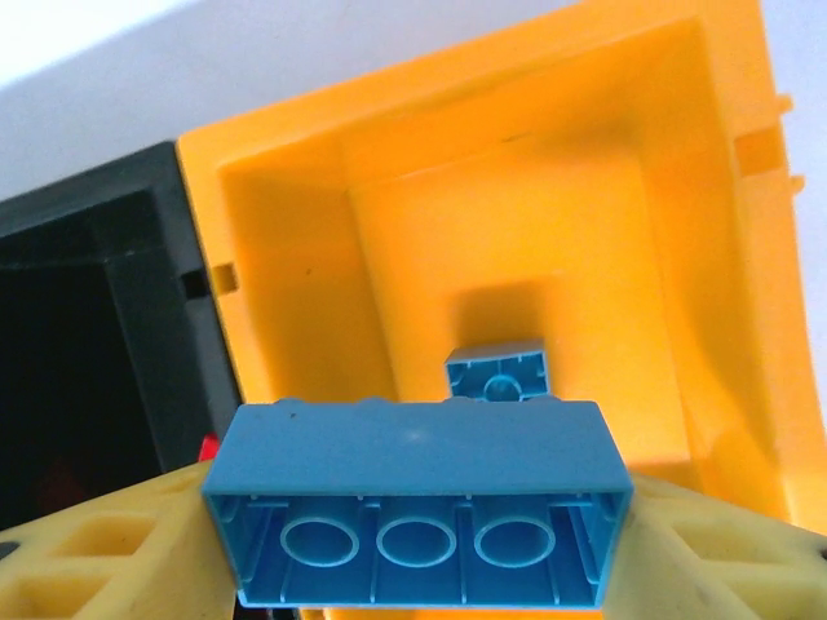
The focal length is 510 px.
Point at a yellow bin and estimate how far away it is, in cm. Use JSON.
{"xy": [566, 180], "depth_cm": 16.4}
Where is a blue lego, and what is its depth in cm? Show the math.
Position in the image: (458, 503)
Edge pixels: (205, 500), (628, 503)
Size in pixels = sqrt((628 - 205)**2 + (503 - 500)**2) = 423 px
Actual size ~ 6.4 cm
Depth = focal length * actual size / size in pixels = 510 * 6.4 / 423 = 7.7 cm
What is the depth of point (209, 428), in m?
0.22
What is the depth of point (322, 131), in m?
0.11
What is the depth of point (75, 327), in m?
0.21
